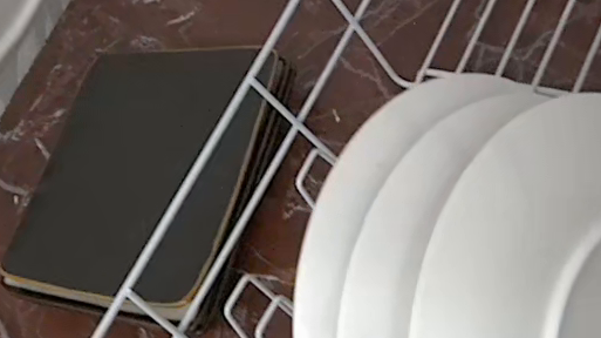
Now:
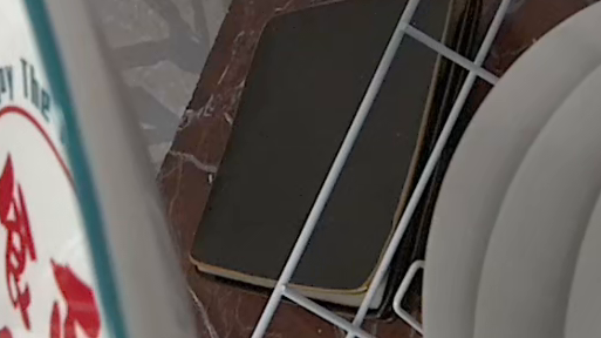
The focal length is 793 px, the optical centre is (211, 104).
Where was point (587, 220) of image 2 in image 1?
[430, 229]
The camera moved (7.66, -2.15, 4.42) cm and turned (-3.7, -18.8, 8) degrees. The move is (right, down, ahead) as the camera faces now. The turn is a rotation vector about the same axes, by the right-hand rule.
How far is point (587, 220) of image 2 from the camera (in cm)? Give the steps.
Same point in image 1: (430, 229)
Lens distortion: small, but non-square pixels can throw off triangulation
Estimated depth ≈ 21.1 cm
